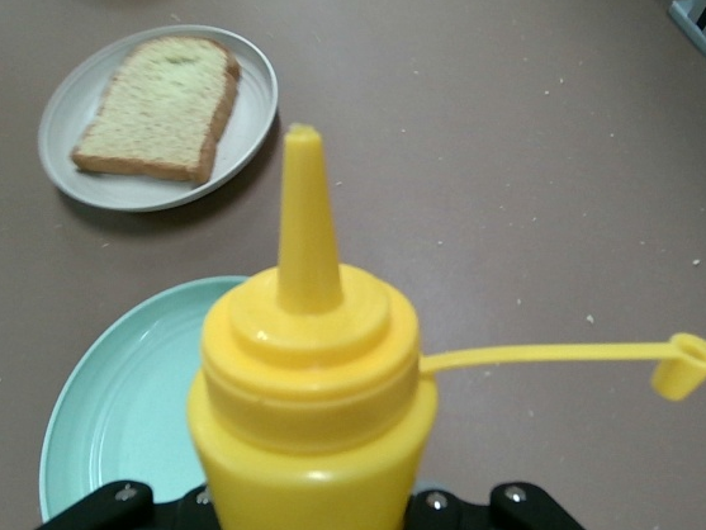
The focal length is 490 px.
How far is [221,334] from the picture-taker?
8.4cm

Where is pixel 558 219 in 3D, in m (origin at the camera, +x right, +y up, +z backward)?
(0.149, 0.033, -0.355)

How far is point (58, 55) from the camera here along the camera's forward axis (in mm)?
494

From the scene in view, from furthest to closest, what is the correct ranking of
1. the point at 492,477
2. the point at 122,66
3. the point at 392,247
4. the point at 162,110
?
the point at 122,66, the point at 162,110, the point at 392,247, the point at 492,477

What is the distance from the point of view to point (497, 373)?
308 millimetres

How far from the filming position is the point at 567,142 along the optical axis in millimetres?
386

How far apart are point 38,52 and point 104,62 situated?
0.11 meters

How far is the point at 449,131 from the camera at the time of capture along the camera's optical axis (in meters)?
0.40

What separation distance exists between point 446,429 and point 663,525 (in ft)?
0.42

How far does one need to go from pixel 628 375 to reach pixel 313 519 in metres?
0.28

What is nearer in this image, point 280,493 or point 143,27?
point 280,493

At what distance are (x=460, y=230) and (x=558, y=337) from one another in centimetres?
10.1

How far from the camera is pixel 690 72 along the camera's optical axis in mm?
407

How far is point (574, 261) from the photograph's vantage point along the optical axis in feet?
1.11

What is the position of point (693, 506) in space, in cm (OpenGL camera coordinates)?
(19.0, -13.4, -26.3)

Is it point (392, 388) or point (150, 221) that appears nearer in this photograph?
point (392, 388)

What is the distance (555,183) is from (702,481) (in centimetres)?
21.5

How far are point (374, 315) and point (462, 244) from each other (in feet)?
0.92

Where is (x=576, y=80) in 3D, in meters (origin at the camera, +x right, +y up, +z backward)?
(0.189, 0.156, -0.415)

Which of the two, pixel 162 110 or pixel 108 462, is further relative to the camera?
pixel 162 110

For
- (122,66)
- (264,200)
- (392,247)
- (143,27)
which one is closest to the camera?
(392,247)

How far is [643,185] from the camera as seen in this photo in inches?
14.22

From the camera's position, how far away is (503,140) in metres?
0.39
